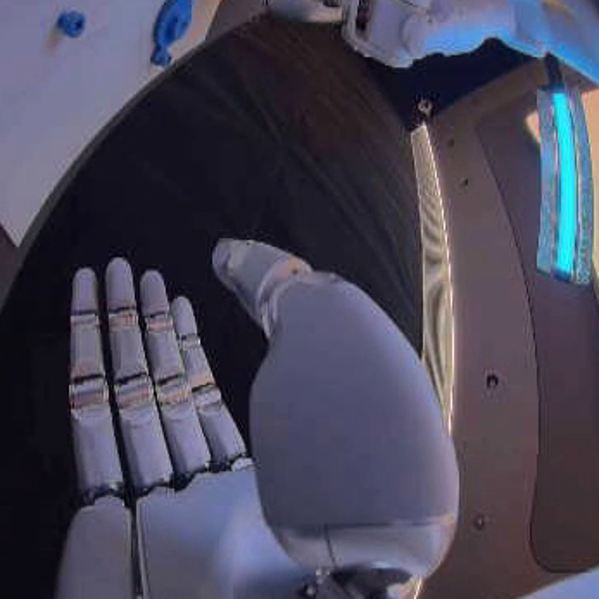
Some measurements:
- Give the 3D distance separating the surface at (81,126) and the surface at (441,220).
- 2.53 m
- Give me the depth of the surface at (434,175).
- 2.19 m
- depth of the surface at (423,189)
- 2.26 m
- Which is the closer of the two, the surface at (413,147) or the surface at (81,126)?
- the surface at (81,126)
